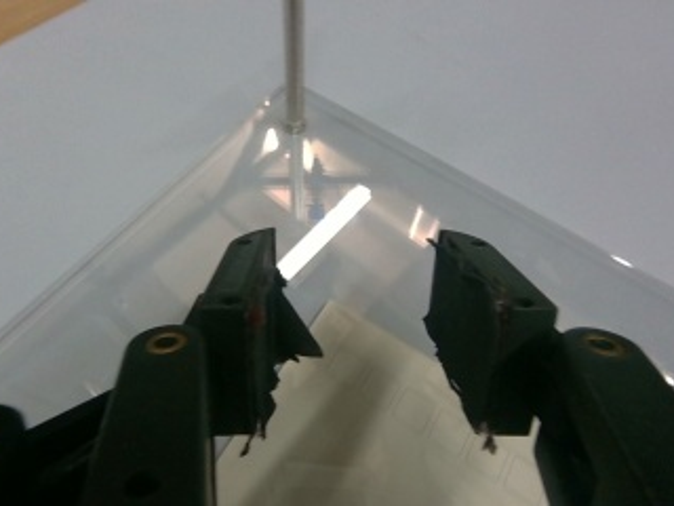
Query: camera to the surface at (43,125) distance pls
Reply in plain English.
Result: From the look of it, the surface at (43,125) is 166 mm from the camera.
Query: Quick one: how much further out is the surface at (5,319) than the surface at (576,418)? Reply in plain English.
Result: How much farther the surface at (5,319) is than the surface at (576,418) from the camera: 65 mm.
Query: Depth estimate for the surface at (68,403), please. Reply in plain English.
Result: From the viewpoint of this photo, the surface at (68,403) is 118 mm away.
